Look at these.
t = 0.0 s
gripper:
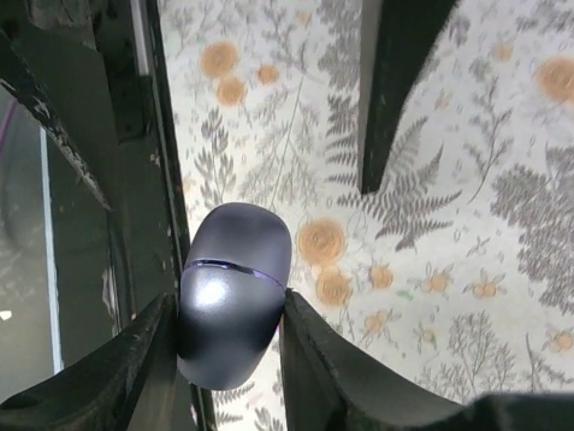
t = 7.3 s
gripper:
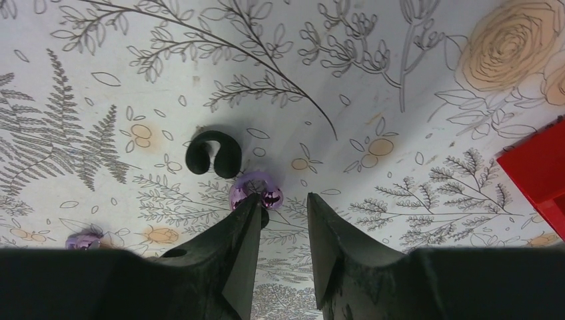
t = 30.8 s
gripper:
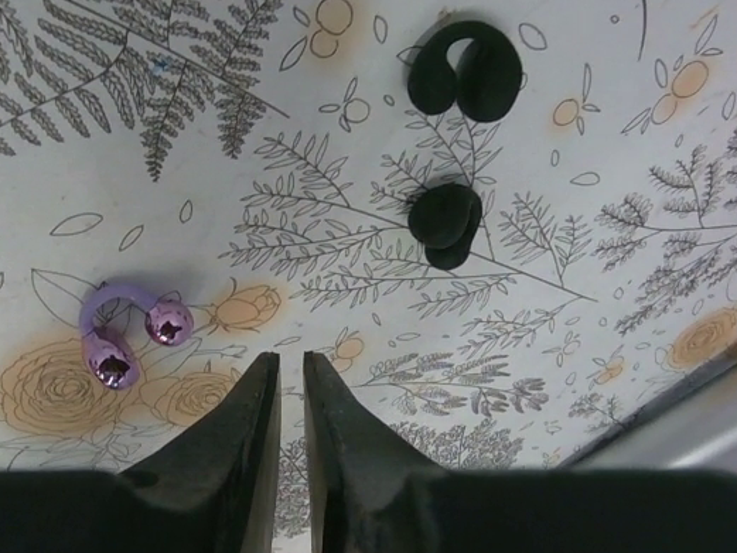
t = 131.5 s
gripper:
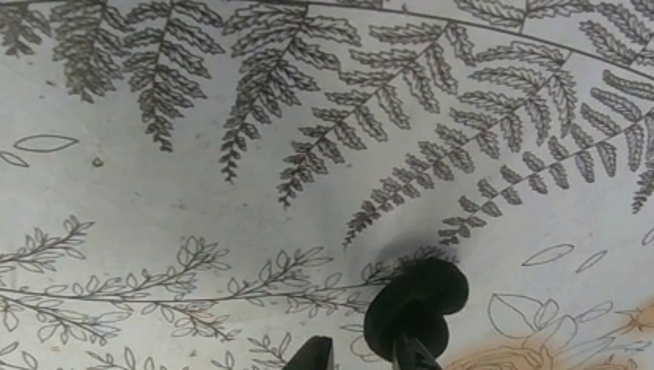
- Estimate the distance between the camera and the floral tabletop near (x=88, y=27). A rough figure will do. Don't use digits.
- Ten centimetres.
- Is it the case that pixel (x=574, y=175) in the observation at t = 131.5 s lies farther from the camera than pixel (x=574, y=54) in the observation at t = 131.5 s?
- Yes.
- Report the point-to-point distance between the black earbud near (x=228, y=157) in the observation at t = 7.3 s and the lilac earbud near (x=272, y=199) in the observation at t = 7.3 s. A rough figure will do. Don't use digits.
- Four centimetres.
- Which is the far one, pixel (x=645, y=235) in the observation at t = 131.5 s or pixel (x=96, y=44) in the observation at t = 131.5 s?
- Pixel (x=645, y=235) in the observation at t = 131.5 s.
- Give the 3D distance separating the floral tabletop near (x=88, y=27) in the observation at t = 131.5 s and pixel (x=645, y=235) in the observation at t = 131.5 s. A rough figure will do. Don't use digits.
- Thirteen centimetres.
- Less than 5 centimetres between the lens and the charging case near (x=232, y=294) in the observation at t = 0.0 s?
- No.
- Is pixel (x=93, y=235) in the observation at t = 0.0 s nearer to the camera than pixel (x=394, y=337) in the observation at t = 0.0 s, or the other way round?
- Pixel (x=394, y=337) in the observation at t = 0.0 s.
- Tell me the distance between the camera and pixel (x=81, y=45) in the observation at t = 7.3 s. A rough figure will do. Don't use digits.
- Eleven centimetres.
